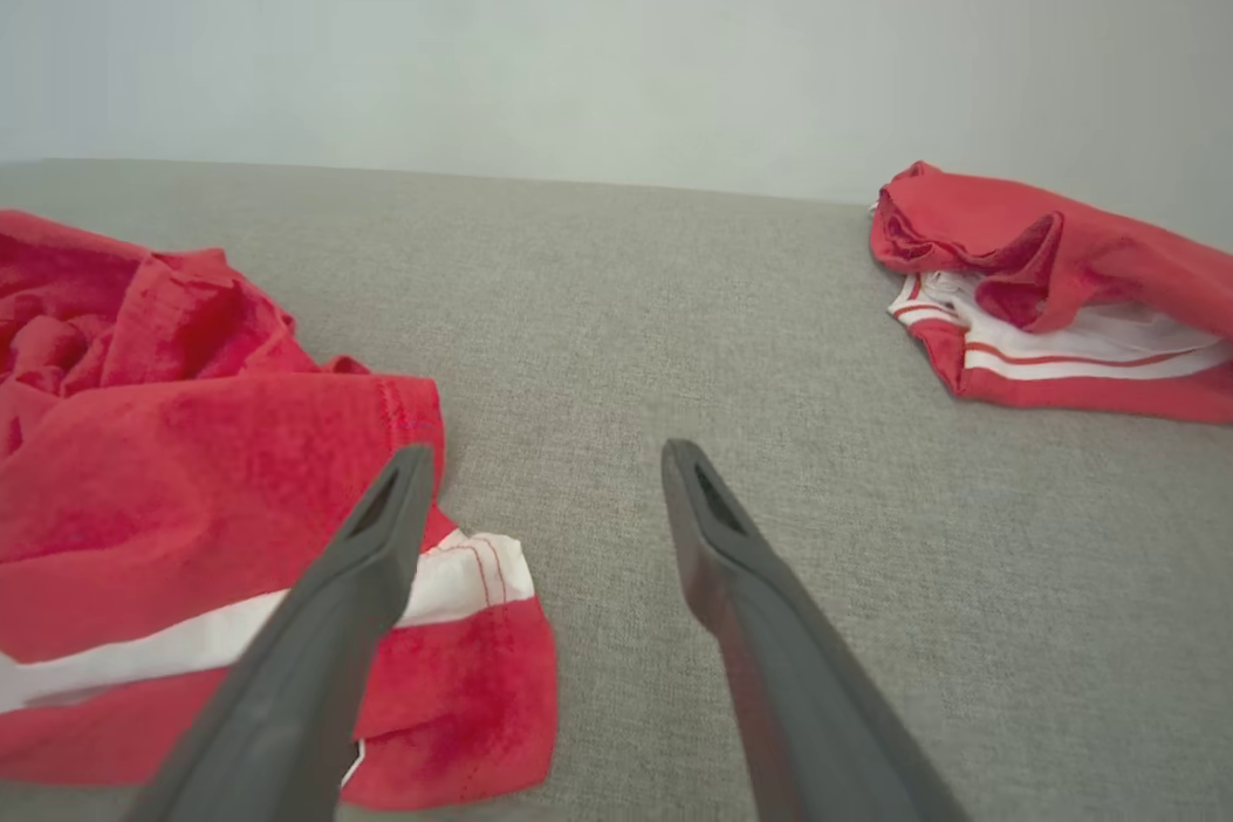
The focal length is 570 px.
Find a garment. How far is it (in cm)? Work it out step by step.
Location: (1068, 308)
Edge pixels: (1078, 408), (1119, 215)
Size in the image = √((1119 − 1078)² + (408 − 215)²) = 197 px
Actual size ≈ 7.6 cm
Depth = focal length × actual size ÷ size in the image = 570 × 7.6 ÷ 197 = 22.0 cm
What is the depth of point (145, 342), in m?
0.186
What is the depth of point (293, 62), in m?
0.567
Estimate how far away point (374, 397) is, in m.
0.173
